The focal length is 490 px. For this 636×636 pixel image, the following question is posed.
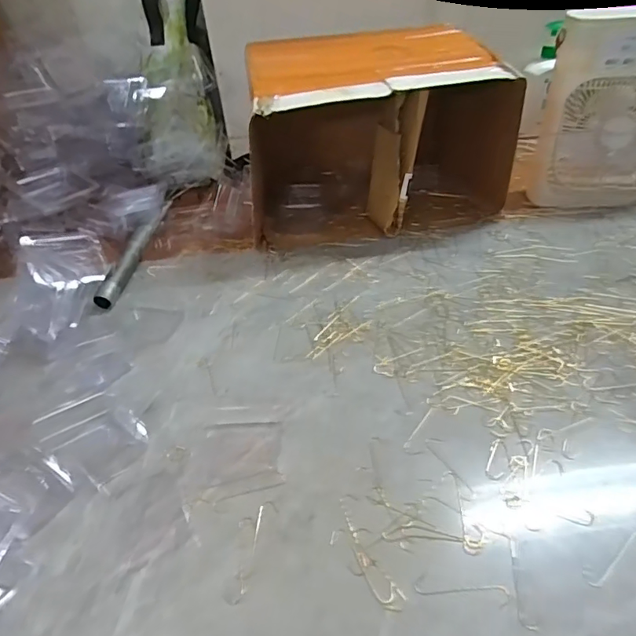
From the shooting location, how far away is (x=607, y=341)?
518mm

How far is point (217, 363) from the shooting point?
0.53 m

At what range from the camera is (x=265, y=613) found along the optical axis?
338 millimetres

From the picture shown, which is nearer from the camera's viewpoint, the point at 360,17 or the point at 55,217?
the point at 55,217

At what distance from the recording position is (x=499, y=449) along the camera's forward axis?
42.6cm

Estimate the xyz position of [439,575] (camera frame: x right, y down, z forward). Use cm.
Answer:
(8.6, 18.2, 34.9)

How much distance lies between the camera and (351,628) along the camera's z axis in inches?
12.96

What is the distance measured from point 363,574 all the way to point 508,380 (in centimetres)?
23.6

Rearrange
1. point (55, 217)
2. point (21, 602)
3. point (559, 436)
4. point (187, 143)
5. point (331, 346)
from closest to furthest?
point (21, 602) < point (559, 436) < point (331, 346) < point (55, 217) < point (187, 143)

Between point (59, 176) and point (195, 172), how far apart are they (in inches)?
8.28

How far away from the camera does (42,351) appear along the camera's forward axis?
0.53 meters

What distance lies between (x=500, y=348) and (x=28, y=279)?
0.53 meters

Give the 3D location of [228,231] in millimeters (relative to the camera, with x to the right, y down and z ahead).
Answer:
(-134, -130, 737)

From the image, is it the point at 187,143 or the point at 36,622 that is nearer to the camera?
the point at 36,622

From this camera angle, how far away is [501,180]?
687 millimetres

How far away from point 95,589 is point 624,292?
24.18 inches

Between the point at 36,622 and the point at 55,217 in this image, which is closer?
the point at 36,622

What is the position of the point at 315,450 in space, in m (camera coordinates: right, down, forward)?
(-0.002, 0.117, 0.435)

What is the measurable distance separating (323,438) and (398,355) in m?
0.13

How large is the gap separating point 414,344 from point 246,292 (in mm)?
226

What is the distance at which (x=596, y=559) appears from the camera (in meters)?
0.35

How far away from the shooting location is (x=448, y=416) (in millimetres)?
454

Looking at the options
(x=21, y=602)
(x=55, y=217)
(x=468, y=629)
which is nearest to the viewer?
(x=468, y=629)
